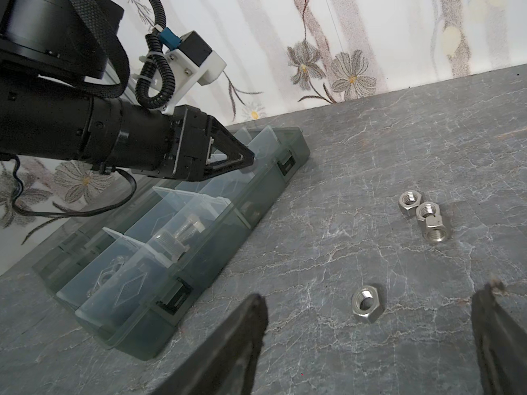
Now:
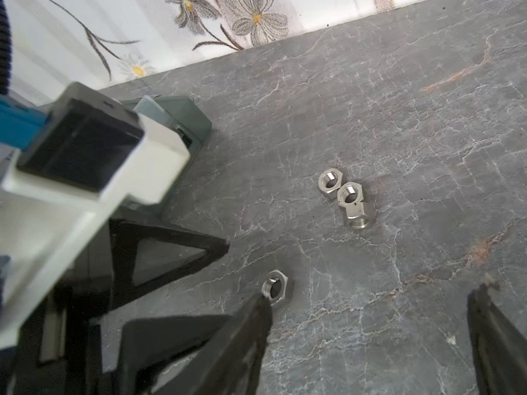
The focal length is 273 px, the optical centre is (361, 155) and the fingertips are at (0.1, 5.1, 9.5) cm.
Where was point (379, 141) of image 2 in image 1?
[455, 174]
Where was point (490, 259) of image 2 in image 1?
out of view
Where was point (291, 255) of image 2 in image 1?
[371, 257]
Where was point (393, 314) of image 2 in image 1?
[467, 318]
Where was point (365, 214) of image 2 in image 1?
[444, 226]
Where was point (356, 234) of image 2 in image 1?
[432, 247]
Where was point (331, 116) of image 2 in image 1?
[411, 153]
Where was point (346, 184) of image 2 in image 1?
[425, 203]
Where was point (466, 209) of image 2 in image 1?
out of view
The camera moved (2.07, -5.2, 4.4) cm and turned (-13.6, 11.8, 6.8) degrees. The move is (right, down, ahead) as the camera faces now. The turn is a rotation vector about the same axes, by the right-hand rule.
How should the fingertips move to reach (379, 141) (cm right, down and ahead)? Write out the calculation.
In image 1: (455, 174)
Lens distortion: small, but non-square pixels can throw off triangulation
Depth ≈ 28.8 cm
Right of the camera = (x − centre x) × depth / focal length = (379 − 361) × 28.8 / 273 = 1.9 cm
Down from the camera = (y − centre y) × depth / focal length = (141 − 155) × 28.8 / 273 = -1.5 cm
Offset = (right, down, depth) − fingertips = (1.9, -1.5, 28.8) − (0.1, 5.1, 9.5) = (1.8, -6.6, 19.3) cm
Is that point where the fingertips would close? no
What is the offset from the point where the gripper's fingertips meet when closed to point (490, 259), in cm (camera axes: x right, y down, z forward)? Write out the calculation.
In image 1: out of view, so can't triangulate
Depth ≈ 19.8 cm
Right of the camera ≈ 9.3 cm
Down from the camera ≈ 7.1 cm
Offset = (right, down, depth) − fingertips = (9.3, 7.1, 19.8) − (0.1, 5.1, 9.5) = (9.2, 2.0, 10.3) cm
Is that point where the fingertips would close? no
